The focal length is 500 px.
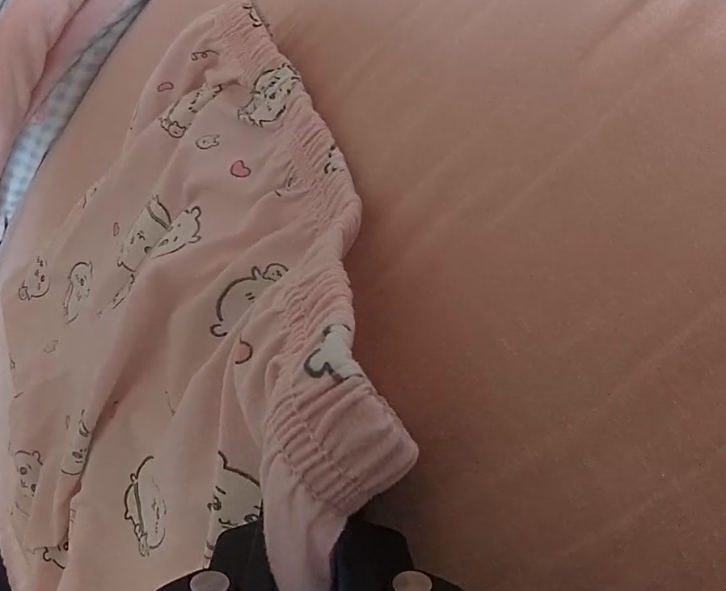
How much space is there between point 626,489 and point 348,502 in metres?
0.054

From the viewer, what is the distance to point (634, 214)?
96 millimetres

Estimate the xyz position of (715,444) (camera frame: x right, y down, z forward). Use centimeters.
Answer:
(6.5, 2.4, 7.2)

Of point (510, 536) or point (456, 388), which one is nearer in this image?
point (510, 536)

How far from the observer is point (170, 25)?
1.411 feet

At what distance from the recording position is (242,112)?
0.200m

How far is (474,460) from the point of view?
10.3cm

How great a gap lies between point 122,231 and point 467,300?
22.1 cm

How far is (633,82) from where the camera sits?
10.4 cm

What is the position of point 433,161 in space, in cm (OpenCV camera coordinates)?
(2.1, -3.9, 14.1)

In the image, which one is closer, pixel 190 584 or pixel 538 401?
pixel 190 584

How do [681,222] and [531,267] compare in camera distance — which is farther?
[531,267]

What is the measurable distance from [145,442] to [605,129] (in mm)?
189

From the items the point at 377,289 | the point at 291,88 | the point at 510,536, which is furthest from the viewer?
the point at 291,88

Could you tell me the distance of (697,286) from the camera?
3.26 inches

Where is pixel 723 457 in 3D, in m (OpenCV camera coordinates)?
(0.067, 0.026, 0.070)

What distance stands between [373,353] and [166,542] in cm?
10.1

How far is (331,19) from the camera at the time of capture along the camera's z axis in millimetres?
213

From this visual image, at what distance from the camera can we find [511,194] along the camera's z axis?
0.120m

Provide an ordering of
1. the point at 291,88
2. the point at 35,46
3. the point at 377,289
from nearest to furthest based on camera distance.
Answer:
1. the point at 377,289
2. the point at 291,88
3. the point at 35,46

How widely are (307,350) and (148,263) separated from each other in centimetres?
12.2

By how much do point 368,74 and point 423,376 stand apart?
0.393 ft

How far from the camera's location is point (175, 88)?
24.4cm
